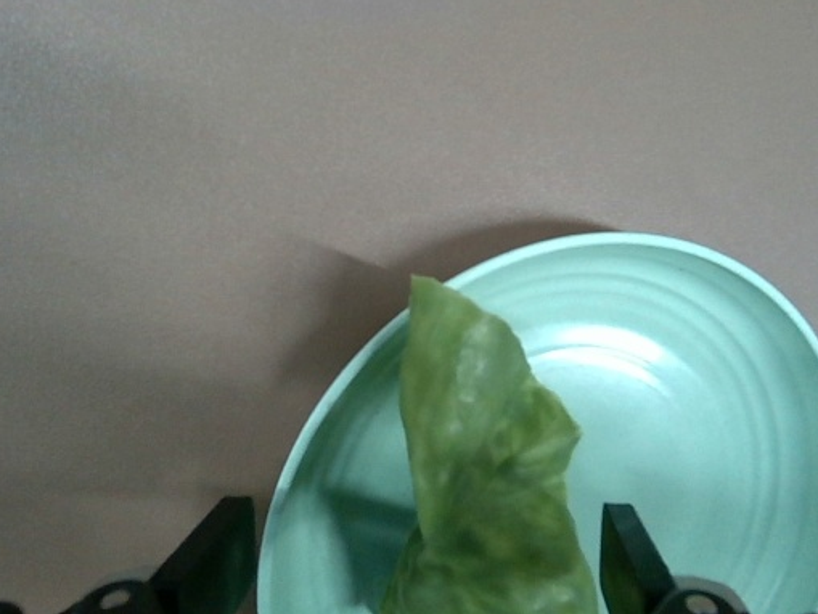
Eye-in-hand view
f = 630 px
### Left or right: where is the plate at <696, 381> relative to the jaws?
Right.

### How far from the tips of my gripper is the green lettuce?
Approx. 0.9 inches.

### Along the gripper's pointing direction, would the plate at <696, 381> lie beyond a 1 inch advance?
Yep.

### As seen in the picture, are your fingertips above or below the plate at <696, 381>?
Below.

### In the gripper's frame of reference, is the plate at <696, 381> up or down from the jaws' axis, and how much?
Up 1.2 inches.

